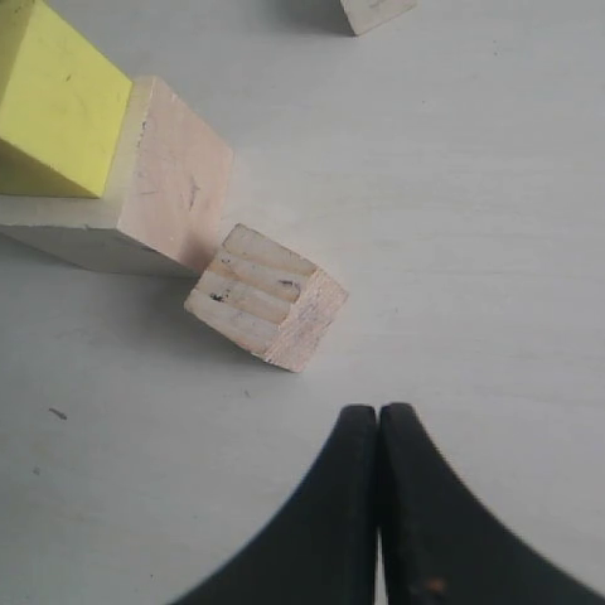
> What side-to-side motion aligns the claw with the big pale block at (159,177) in m?
left: 0.102
> As the gripper's camera sees it, which way, up or down, to aim at the big pale block?
up
> Along the gripper's pointing direction, would the big pale block lie beyond a 0.3 m advance? Reply YES or NO.
NO
